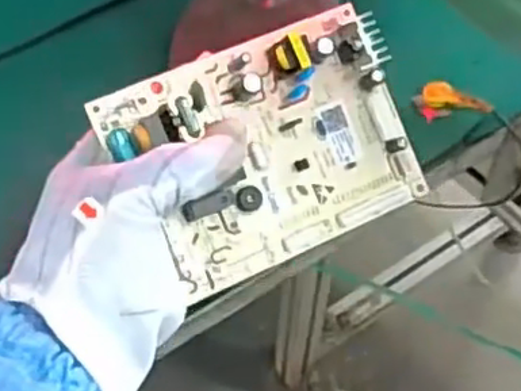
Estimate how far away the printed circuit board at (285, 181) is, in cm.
37.2
